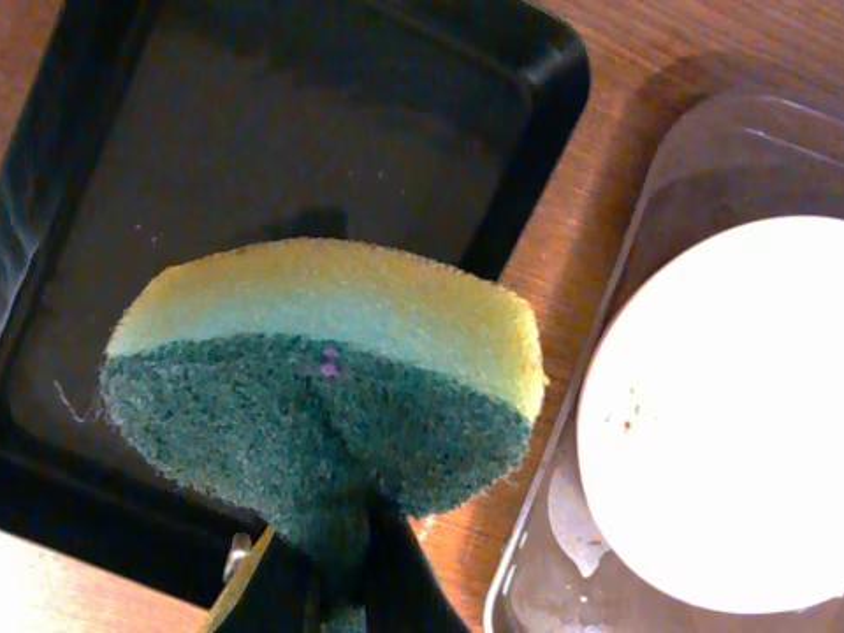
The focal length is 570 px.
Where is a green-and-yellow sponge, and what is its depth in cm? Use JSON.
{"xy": [322, 371], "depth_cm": 6.6}
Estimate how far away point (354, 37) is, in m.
0.25
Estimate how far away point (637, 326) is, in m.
0.26
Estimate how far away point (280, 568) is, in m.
0.07
